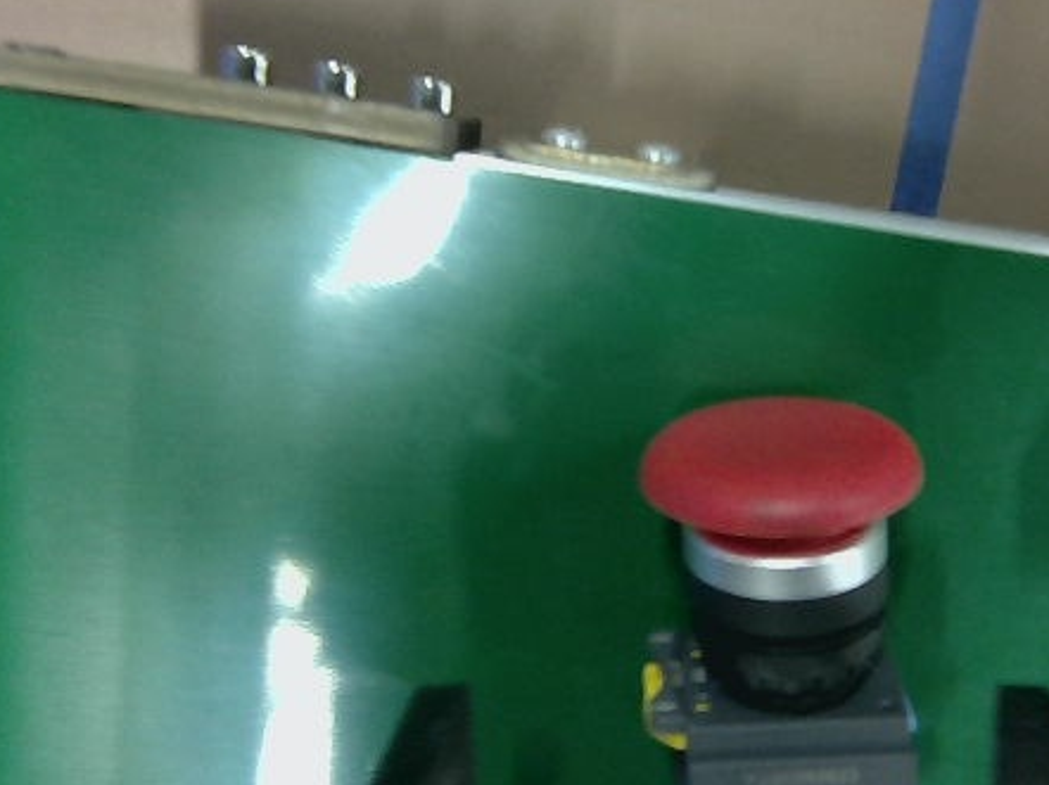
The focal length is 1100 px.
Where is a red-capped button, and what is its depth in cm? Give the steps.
Position in the image: (793, 473)
Opposite edges: (641, 475), (922, 475)
Size in the image = 922 − 641 = 281 px
True size ≈ 4.4 cm
Distance = focal length × true size / size in the image = 1100 × 4.4 / 281 = 17.2 cm
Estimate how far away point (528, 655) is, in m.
0.188
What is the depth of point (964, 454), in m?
0.180
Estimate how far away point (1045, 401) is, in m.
0.178
